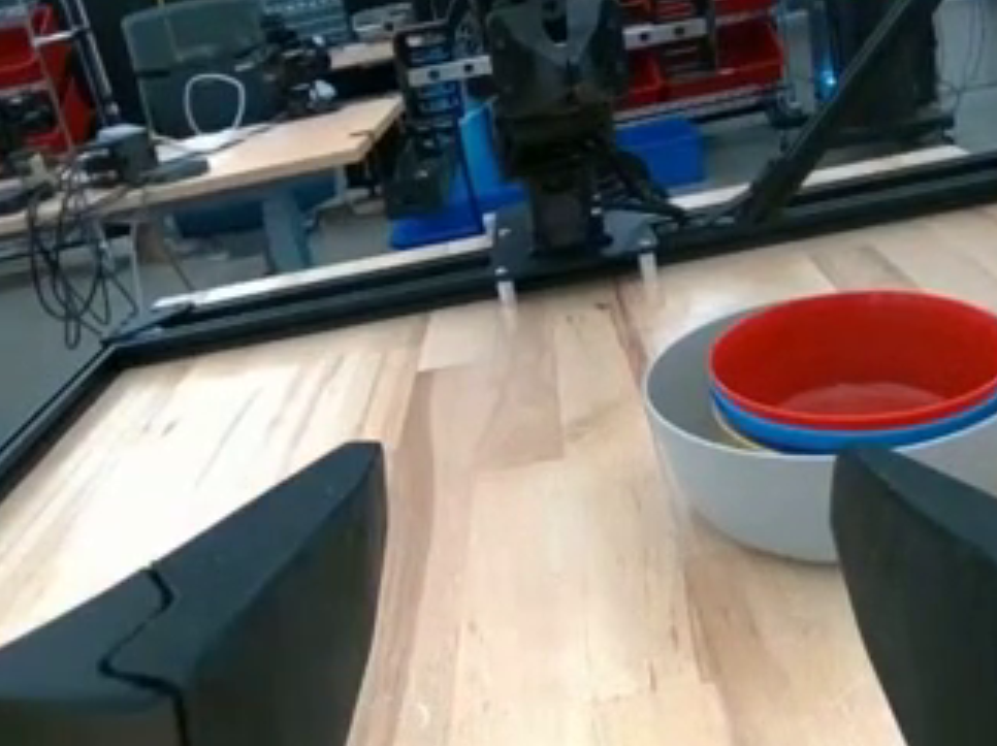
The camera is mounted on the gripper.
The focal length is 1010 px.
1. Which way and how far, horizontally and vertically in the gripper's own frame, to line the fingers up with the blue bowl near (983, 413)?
15.2 cm to the right / 9.7 cm down
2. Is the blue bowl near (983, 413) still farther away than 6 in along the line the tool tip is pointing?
yes
